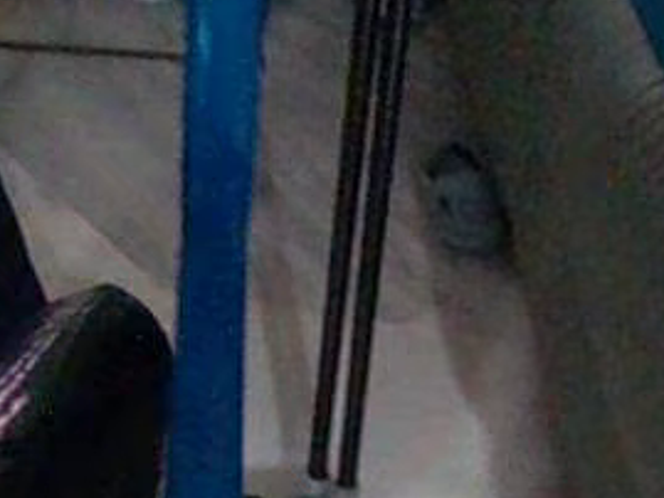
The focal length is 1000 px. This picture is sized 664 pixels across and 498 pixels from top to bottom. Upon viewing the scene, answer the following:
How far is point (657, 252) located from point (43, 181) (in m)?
0.664

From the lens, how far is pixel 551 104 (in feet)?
2.870

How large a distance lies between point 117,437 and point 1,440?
1.5 cm

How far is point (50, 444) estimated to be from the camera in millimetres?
74

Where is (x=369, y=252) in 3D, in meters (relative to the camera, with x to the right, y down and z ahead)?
(0.028, 0.003, 0.717)

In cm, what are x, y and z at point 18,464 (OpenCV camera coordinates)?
(-2.2, 1.5, 7.1)

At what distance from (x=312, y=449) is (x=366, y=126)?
0.275 m

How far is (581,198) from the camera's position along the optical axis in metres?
0.802

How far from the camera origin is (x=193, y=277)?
0.353 feet

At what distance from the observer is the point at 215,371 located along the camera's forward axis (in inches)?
4.10

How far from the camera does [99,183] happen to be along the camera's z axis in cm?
108.4

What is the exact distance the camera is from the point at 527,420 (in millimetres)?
963

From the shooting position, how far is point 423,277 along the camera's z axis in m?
1.067

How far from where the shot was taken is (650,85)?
0.713 metres

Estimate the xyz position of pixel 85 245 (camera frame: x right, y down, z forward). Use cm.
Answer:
(-24.4, -0.2, 102.5)
